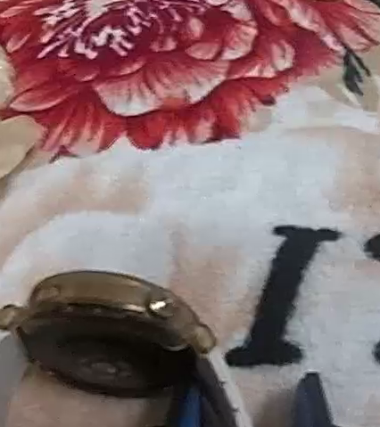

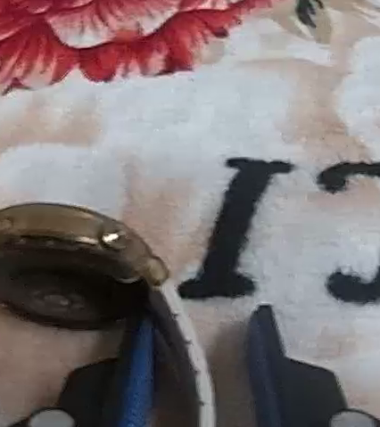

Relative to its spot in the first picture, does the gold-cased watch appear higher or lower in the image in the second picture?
Higher
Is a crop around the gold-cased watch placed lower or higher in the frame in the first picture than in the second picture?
Lower
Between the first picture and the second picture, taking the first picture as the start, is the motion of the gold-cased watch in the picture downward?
No
